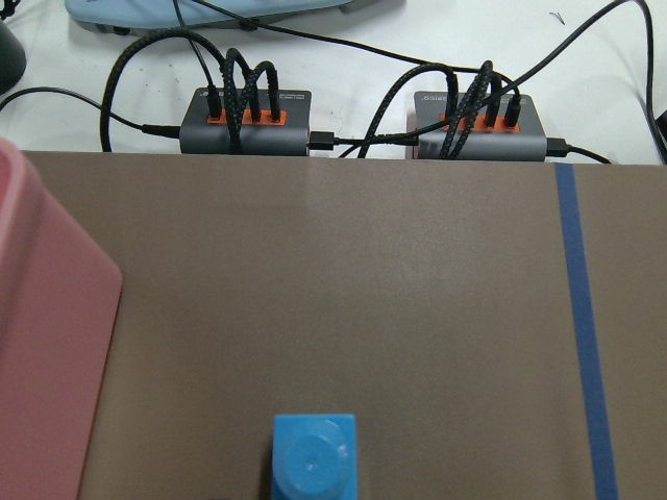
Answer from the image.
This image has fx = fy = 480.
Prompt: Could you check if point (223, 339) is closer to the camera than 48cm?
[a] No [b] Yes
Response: b

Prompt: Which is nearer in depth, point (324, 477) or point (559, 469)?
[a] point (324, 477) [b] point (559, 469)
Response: a

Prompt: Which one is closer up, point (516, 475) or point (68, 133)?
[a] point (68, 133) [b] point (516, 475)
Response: b

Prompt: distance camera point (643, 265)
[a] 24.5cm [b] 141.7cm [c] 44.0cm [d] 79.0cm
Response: a

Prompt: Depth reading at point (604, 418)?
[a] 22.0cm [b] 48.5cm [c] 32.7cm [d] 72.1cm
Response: a

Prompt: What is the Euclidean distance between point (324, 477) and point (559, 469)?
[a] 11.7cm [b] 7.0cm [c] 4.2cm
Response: a

